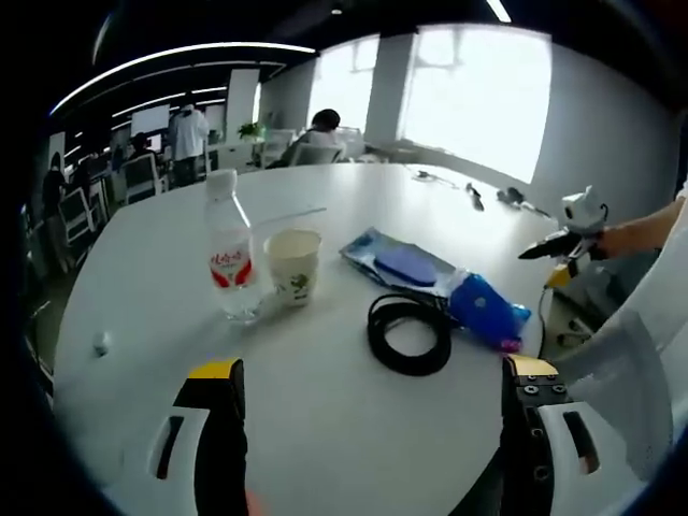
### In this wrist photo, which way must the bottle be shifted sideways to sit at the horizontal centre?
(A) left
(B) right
(B) right

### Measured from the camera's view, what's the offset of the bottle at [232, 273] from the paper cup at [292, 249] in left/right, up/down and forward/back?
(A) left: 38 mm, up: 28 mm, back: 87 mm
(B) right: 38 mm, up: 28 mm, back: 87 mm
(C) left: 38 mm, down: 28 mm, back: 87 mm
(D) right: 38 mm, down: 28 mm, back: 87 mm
(C) left: 38 mm, down: 28 mm, back: 87 mm

